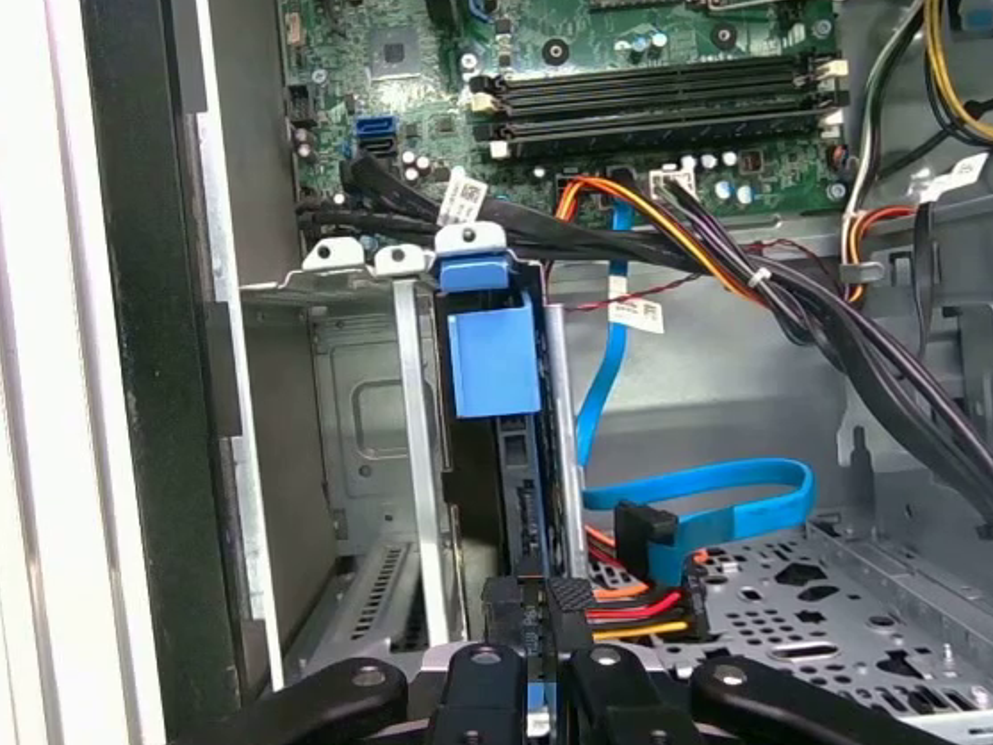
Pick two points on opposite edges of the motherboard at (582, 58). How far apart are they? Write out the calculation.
True span ~ 23.9 cm
Endpoints: (284, 58), (835, 58)
Span in the image = 835 - 284 = 551 px
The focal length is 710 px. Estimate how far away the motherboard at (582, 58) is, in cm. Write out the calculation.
Distance from the camera = focal length * true span / span in the image = 710 * 23.9 / 551 = 30.8 cm
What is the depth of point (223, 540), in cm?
16.4
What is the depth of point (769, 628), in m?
0.245
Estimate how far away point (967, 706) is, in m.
0.188
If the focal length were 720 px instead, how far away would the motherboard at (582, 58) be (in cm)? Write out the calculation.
Distance from the camera = focal length * true span / span in the image = 720 * 23.9 / 551 = 31.2 cm
